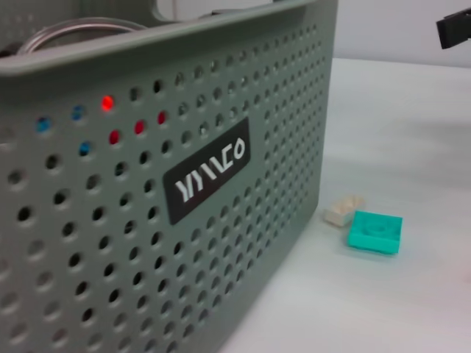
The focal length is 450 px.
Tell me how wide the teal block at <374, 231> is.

About 3.2 centimetres.

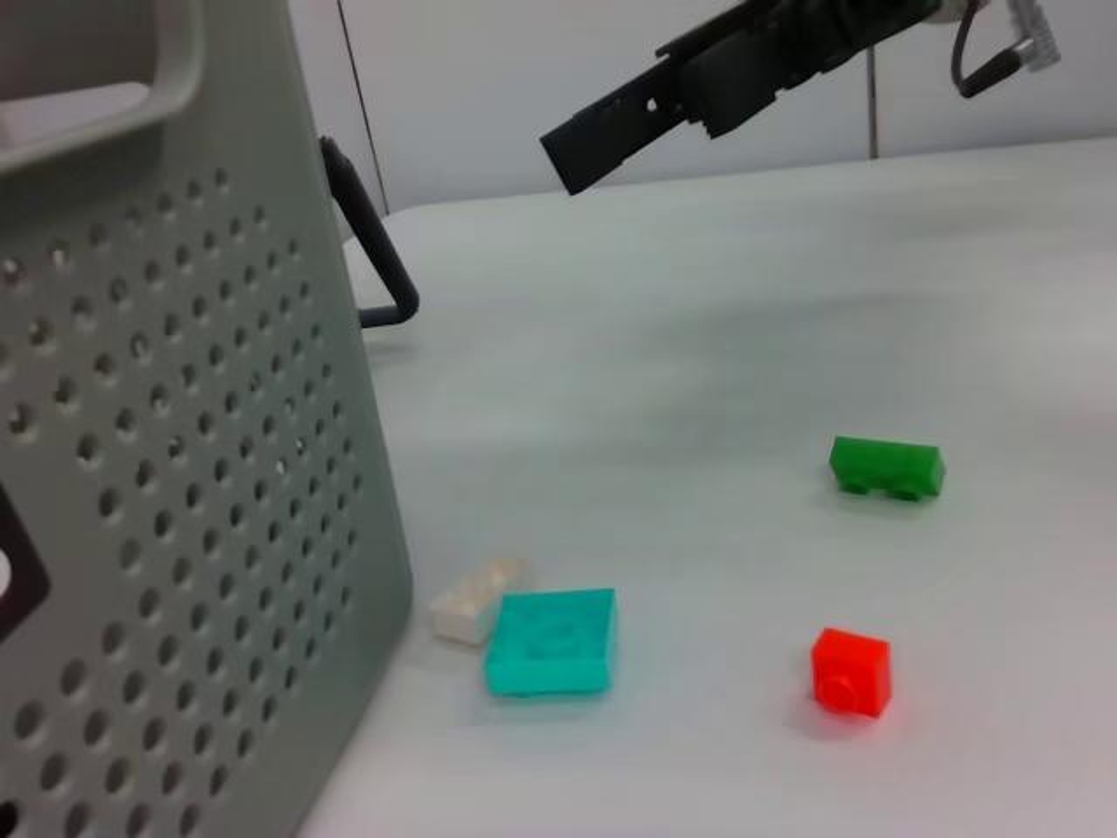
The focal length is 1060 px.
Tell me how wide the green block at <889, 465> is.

About 1.7 centimetres.

